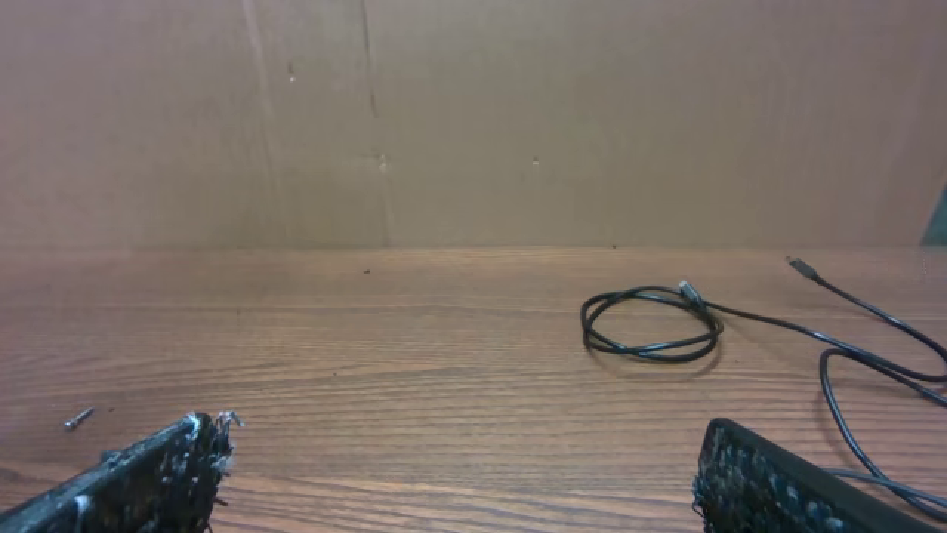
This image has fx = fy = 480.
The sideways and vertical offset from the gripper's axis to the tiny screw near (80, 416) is 31 cm left and 19 cm down.
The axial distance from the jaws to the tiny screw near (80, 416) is 22 cm.
